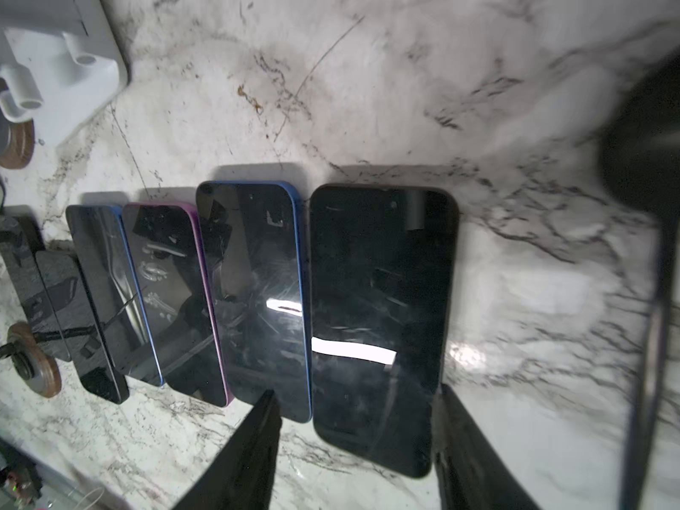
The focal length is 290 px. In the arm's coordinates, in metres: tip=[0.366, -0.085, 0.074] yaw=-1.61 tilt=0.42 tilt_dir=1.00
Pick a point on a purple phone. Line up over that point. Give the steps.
Purple phone: pixel (163, 236)
Going straight down, the gripper lands at: (382, 325)
Error right in the picture ≈ -0.148 m
Error up in the picture ≈ 0.029 m
Picture right, in the arm's axes = (cos(yaw), sin(yaw)) = (cos(-1.61), sin(-1.61)) = (-0.039, -0.999)
Picture up, in the arm's axes = (-sin(yaw), cos(yaw)) = (0.999, -0.039)
Move = error right * picture right + error up * picture up = -0.148 * (-0.039, -0.999) + 0.029 * (0.999, -0.039) = (0.035, 0.147) m
Goal = tip + move = (0.366, -0.085) + (0.035, 0.147) = (0.401, 0.062) m
Length of the move = sqrt(0.035^2 + 0.147^2) = 0.151 m
Lined up before the move (within 0.02 m)? 0.151 >= 0.02, so no
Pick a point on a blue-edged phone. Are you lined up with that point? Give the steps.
Blue-edged phone: pixel (95, 222)
Going straight down, the gripper lands at: (382, 325)
Error right in the picture ≈ -0.220 m
Error up in the picture ≈ 0.033 m
Picture right, in the arm's axes = (cos(yaw), sin(yaw)) = (cos(-1.61), sin(-1.61)) = (-0.039, -0.999)
Picture up, in the arm's axes = (-sin(yaw), cos(yaw)) = (0.999, -0.039)
Move = error right * picture right + error up * picture up = -0.220 * (-0.039, -0.999) + 0.033 * (0.999, -0.039) = (0.042, 0.218) m
Goal = tip + move = (0.366, -0.085) + (0.042, 0.218) = (0.408, 0.133) m
Length of the move = sqrt(0.042^2 + 0.218^2) = 0.222 m
Lined up (within 0.02 m)? 0.222 >= 0.02, so no
